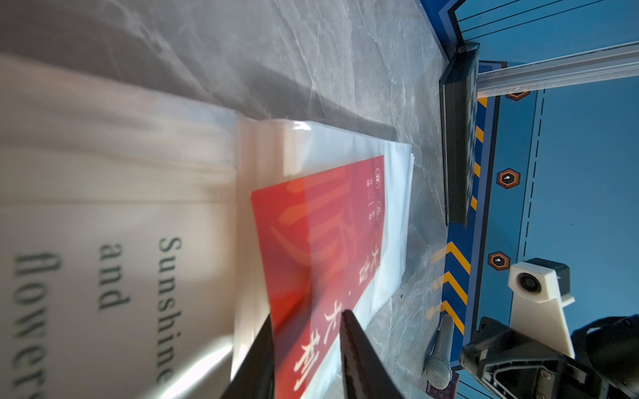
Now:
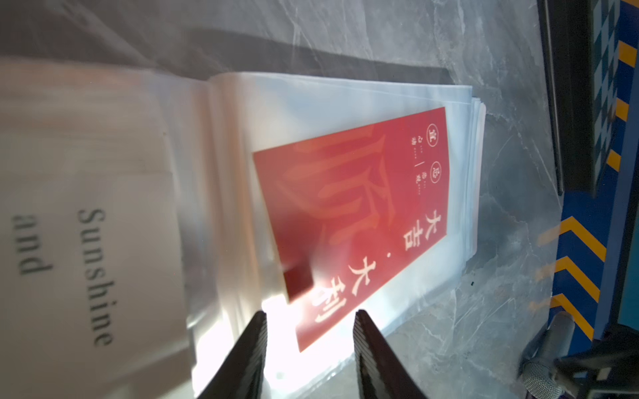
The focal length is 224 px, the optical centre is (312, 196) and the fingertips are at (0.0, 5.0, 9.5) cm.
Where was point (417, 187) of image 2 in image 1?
[369, 224]
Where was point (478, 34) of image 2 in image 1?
[411, 107]
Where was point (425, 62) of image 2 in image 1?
[384, 122]
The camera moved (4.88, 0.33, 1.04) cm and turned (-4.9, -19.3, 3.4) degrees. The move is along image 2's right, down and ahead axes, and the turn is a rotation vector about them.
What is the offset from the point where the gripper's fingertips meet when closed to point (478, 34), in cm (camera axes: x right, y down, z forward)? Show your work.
Match in image 1: (411, 107)
Lens distortion: small
Corrected for the turn = (411, 107) rotated by (4.9, 19.3, -3.4) degrees = (522, 47)
Shift in x = 522 − 478 = 44 px
Pixels from centre = 522 − 312 = 210 px
Depth = (focal length × move right − pixels from centre × move ahead) / shift = (224 × 4.88 − 210 × 1.04) / 44 = (1093.12 − 218.4) / 44 = 874.72 / 44 = 19.9 cm
Right of the camera ≈ 14.8 cm
Down from the camera ≈ -13.5 cm
From the fingertips = (right, down, depth) − fingertips = (14.8, -13.5, 19.9) − (0.0, 5.0, 9.5) = (14.8, -18.5, 10.4) cm
Between the fingers? no
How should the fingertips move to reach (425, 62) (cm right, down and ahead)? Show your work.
Match in image 1: (384, 122)
Lens distortion: small
Corrected for the turn = (384, 122) rotated by (4.9, 19.3, -3.4) degrees = (480, 75)
Shift in x = 480 − 425 = 55 px
Pixels from centre = 480 − 312 = 168 px
Depth = (focal length × move right − pixels from centre × move ahead) / shift = (224 × 4.88 − 168 × 1.04) / 55 = (1093.12 − 174.72) / 55 = 918.4 / 55 = 16.7 cm
Right of the camera ≈ 8.5 cm
Down from the camera ≈ -9.5 cm
From the fingertips = (right, down, depth) − fingertips = (8.5, -9.5, 16.7) − (0.0, 5.0, 9.5) = (8.5, -14.5, 7.2) cm
Between the fingers? no
